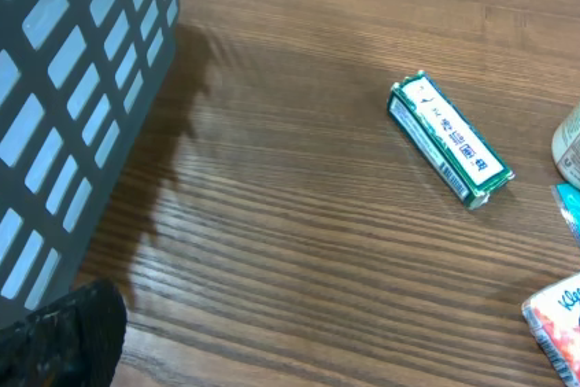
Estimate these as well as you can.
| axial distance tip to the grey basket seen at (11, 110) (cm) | 7.0 |
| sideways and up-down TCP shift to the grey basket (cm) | left 11.7, up 1.6 |
